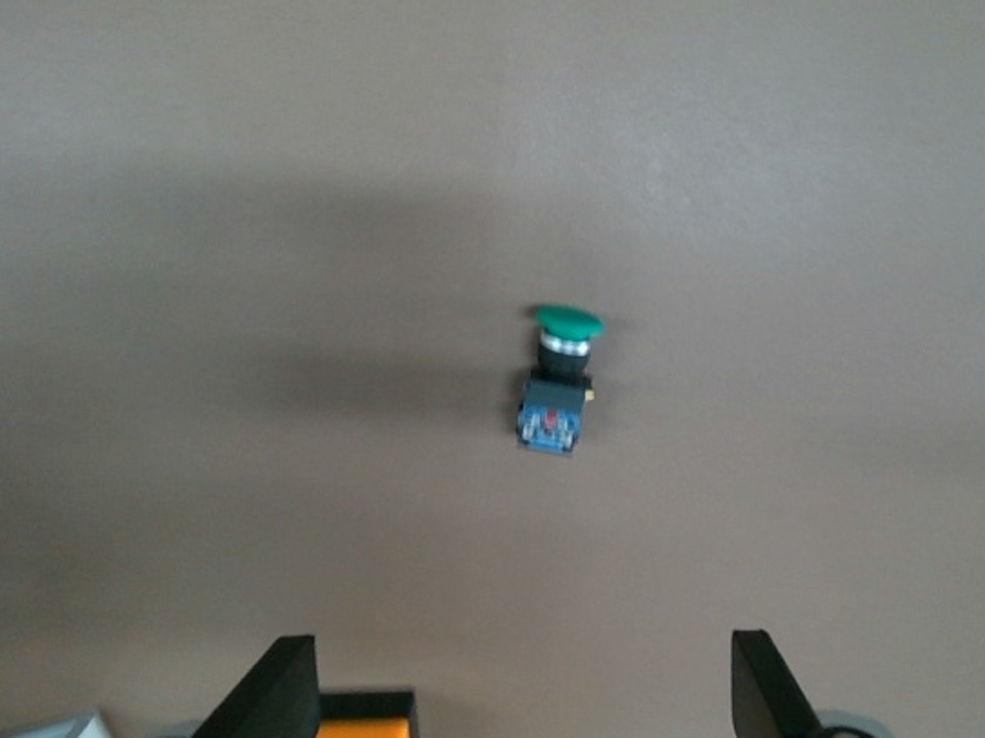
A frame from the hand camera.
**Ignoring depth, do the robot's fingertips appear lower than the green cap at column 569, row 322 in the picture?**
Yes

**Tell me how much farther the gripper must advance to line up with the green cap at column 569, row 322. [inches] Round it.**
9 inches

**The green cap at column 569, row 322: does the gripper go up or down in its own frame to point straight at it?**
Up

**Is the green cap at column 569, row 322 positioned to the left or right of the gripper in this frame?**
Right

